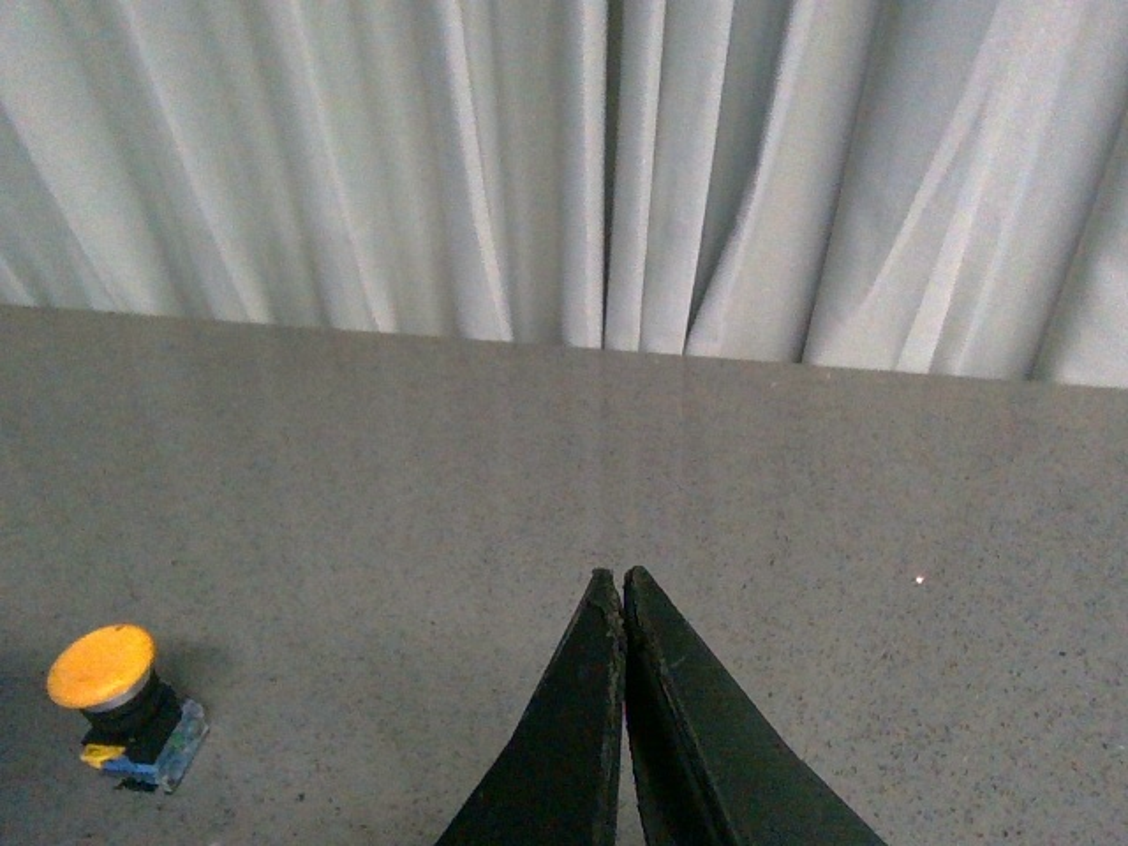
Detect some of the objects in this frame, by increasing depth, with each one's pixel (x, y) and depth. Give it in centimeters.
orange and black device: [147, 735], 29.3 cm
white curtain: [915, 185], 49.0 cm

